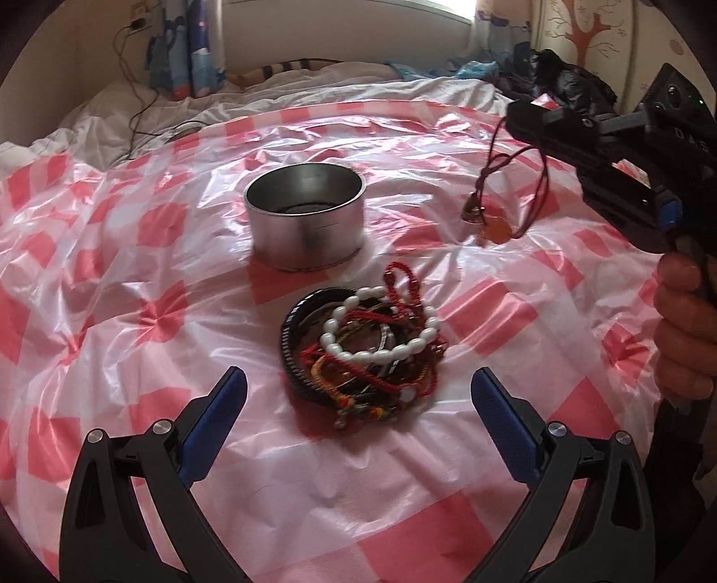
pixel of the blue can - blue can not visible
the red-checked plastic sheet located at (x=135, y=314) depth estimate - 176 mm
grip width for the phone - no phone in this image
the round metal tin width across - 85 mm
